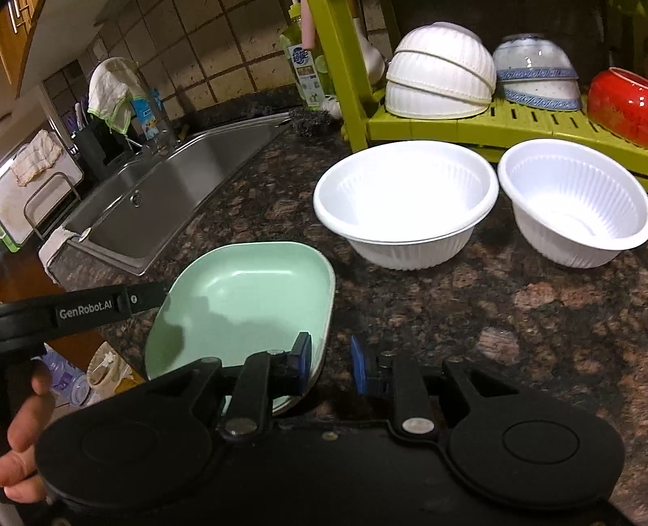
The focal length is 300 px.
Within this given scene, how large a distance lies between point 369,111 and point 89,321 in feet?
1.062

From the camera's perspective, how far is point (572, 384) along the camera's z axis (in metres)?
0.122

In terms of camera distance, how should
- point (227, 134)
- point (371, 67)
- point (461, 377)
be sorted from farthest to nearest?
1. point (227, 134)
2. point (371, 67)
3. point (461, 377)

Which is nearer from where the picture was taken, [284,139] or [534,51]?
[534,51]

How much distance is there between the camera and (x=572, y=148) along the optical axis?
17.4cm

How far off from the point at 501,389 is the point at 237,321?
0.530ft

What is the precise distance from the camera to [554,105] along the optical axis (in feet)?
0.751

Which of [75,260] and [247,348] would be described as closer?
[247,348]

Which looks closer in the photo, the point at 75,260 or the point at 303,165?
the point at 303,165

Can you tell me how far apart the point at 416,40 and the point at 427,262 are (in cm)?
22.7

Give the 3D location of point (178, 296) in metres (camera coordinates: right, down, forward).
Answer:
(-0.104, 0.021, 0.185)

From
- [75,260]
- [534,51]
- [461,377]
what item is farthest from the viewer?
[75,260]

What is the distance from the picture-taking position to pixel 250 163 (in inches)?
16.99

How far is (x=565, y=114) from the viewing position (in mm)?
226

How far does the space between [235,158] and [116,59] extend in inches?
16.60

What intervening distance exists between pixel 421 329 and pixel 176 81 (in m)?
0.905

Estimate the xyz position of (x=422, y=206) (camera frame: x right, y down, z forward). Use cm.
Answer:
(7.2, -4.7, 23.0)

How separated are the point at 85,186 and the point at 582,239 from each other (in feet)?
4.222

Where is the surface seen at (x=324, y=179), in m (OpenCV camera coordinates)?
(-0.006, -0.063, 0.216)

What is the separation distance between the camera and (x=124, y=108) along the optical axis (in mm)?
504

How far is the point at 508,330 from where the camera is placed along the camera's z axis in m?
0.160

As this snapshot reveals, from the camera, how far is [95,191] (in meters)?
0.794

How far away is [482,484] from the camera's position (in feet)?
0.118
